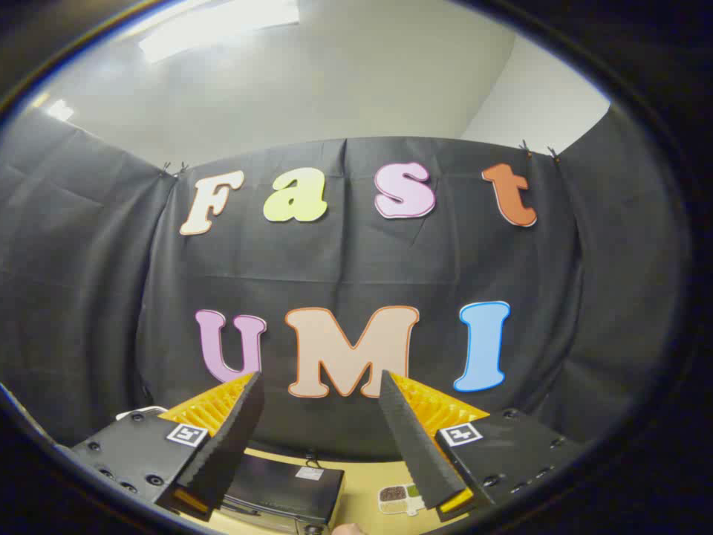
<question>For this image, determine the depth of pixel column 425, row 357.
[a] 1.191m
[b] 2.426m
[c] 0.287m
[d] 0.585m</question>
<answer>[d]</answer>
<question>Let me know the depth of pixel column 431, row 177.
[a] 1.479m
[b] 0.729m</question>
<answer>[b]</answer>
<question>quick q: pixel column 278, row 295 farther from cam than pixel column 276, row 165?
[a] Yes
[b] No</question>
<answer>[b]</answer>
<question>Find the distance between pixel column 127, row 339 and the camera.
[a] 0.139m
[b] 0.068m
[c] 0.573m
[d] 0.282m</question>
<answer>[c]</answer>
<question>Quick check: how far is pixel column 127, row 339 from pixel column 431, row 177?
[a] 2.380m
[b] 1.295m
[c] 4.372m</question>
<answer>[b]</answer>
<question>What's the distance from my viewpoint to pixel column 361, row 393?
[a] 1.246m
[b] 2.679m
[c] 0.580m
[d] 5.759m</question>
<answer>[c]</answer>
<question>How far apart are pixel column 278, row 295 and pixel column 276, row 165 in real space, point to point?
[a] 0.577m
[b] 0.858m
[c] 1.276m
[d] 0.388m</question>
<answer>[a]</answer>
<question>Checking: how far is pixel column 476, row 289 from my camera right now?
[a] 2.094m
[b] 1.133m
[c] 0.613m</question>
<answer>[c]</answer>
